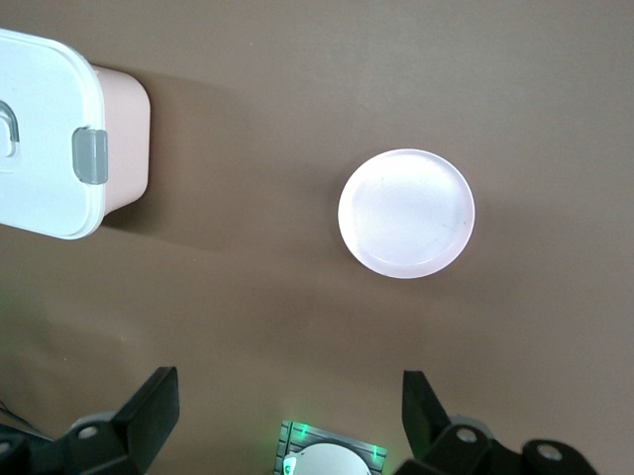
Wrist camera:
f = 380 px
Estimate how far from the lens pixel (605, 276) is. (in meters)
0.518 m.
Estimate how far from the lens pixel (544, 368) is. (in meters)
0.575 m.
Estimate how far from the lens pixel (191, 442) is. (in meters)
0.777 m.
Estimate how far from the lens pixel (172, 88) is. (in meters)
0.566 m.
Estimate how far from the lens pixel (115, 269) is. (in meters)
0.687 m.
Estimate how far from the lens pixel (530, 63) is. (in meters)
0.464 m.
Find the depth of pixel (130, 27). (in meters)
0.552 m.
